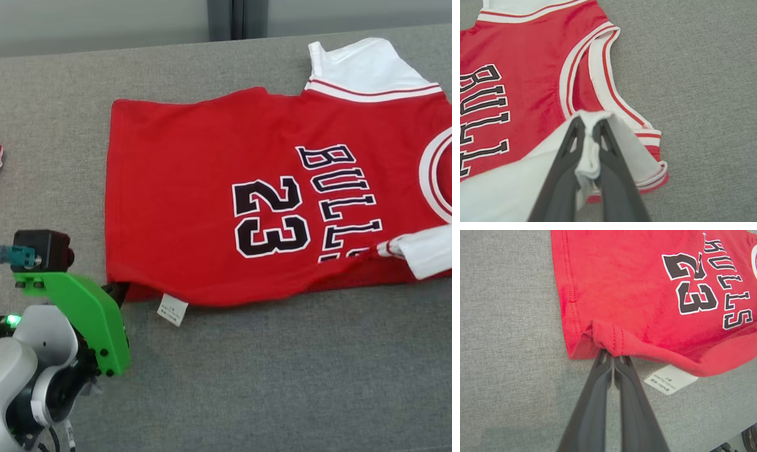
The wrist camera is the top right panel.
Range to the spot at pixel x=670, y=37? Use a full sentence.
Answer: Along the camera's viewing axis, the spot at pixel x=670, y=37 is 26 cm out.
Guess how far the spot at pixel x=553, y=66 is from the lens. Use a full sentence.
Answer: The depth of the spot at pixel x=553, y=66 is 24 cm.
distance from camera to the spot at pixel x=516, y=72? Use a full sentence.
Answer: From the lens, the spot at pixel x=516, y=72 is about 25 cm away.
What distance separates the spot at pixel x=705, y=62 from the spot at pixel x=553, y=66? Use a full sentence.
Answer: The estimated distance from the spot at pixel x=553, y=66 to the spot at pixel x=705, y=62 is 16 cm.
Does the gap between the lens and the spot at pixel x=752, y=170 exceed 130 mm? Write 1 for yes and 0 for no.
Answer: 1
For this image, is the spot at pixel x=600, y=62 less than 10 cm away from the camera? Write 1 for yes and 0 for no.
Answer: 0
